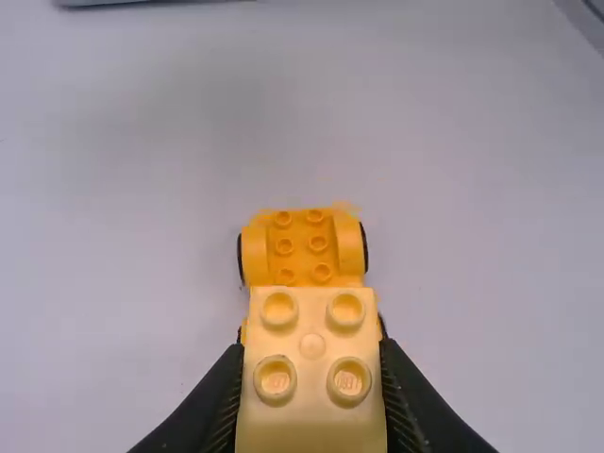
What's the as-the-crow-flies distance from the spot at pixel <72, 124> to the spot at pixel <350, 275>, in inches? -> 9.2
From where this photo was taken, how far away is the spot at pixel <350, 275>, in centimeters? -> 17.1
